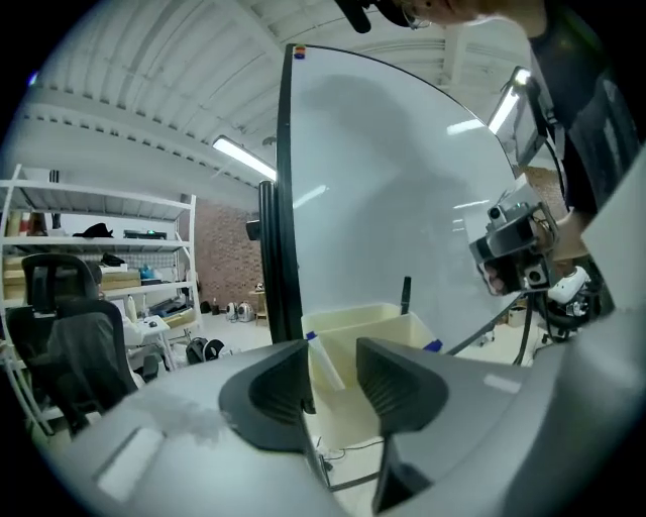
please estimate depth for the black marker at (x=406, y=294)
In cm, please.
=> 20.5 cm.
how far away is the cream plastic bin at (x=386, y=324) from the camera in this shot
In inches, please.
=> Looks like 6.9 in.
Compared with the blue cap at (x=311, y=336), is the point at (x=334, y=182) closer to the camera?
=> no
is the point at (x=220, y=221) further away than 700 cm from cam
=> no
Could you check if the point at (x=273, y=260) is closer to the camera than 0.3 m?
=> yes
